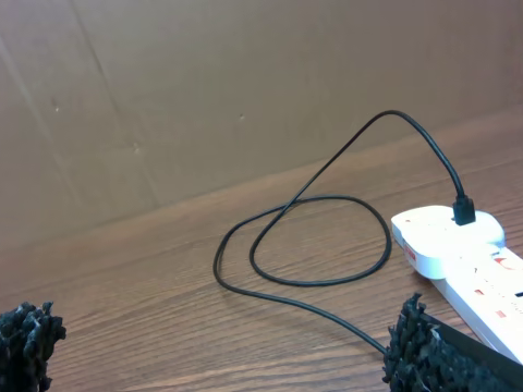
Relative to my fingers, the connector seen at (463, 206) is on my right.
To be level with the white elongated plastic power strip seen at (517, 309), the gripper must still advance 115 millimetres.
The connector seen at (463, 206) lies ahead of the gripper tips, along the gripper axis, by 176 millimetres.
